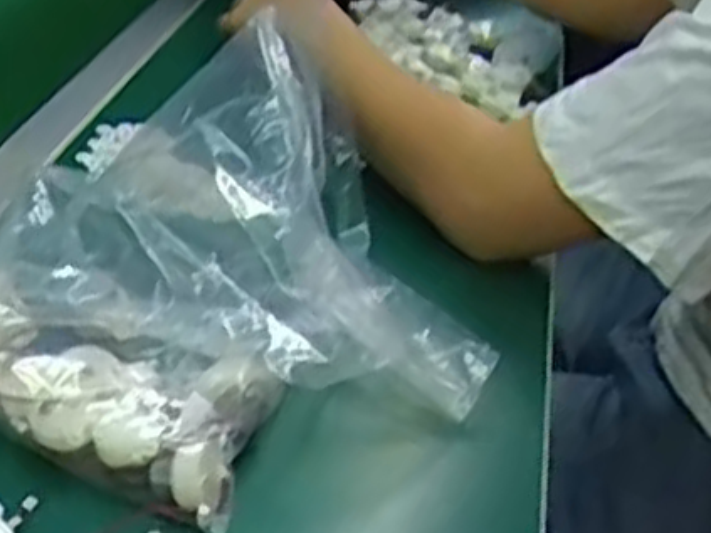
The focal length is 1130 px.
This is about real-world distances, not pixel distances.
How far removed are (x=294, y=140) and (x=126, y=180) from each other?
93 mm

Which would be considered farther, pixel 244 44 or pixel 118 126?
pixel 118 126

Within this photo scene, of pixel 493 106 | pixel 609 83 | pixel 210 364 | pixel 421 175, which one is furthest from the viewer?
pixel 493 106

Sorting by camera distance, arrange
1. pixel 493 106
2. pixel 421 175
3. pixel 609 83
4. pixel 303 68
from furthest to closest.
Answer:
pixel 493 106 > pixel 421 175 > pixel 609 83 > pixel 303 68

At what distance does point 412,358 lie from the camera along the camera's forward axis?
59.6 centimetres

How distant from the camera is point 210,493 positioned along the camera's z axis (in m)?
0.499

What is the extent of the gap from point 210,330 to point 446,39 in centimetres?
54.1

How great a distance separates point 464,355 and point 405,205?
0.567 feet

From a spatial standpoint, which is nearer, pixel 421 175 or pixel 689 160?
pixel 689 160

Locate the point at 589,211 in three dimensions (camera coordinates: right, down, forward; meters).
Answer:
(0.134, -0.032, 0.661)

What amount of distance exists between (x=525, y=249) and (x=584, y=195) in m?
0.097

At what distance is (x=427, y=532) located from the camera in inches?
22.32

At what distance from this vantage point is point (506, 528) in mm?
556

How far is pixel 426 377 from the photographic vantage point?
0.593 meters

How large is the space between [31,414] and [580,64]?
0.676m

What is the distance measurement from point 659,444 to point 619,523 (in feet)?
0.210

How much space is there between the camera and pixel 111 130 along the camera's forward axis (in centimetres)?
79.5

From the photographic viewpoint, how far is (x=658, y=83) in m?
0.650

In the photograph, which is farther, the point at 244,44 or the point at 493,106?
the point at 493,106

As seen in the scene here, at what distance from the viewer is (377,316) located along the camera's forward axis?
60.8 centimetres

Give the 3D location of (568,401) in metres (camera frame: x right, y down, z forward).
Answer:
(0.166, 0.105, 0.896)

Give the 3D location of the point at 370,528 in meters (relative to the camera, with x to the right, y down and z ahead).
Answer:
(0.007, 0.129, 0.561)

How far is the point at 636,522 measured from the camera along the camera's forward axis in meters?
0.811
